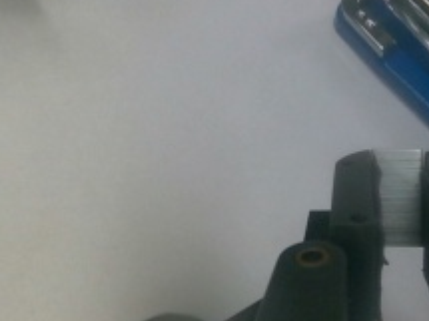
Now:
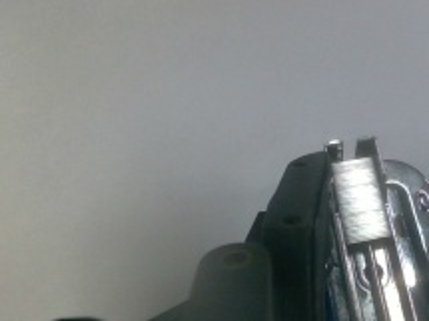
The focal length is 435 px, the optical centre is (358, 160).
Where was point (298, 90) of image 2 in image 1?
out of view
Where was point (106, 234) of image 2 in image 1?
[244, 69]
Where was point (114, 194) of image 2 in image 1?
[236, 50]
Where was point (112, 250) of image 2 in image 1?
[253, 74]
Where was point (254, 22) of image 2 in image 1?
out of view
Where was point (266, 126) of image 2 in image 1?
out of view
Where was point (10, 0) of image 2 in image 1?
out of view
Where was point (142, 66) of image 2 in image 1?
out of view
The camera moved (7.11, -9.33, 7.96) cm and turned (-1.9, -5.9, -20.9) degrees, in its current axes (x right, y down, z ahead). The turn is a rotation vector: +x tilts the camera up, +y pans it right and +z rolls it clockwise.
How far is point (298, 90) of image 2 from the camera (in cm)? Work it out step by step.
Match in image 1: out of view, so can't triangulate
Depth ≈ 17.6 cm
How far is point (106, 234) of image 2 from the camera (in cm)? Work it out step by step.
Match in image 1: (244, 69)
Lens distortion: small
With the camera's turn undone = (244, 69) rotated by (1.9, 5.9, 20.9) degrees = (331, 29)
Shift in x = 331 - 106 = 225 px
Pixels from centre = 331 - 358 = -27 px
Depth = (focal length * move right - pixels from centre * move ahead) / shift = (435 * 7.11 - (-27) * 7.96) / 225 = (3092.85 - (-214.92)) / 225 = 3307.77 / 225 = 14.7 cm
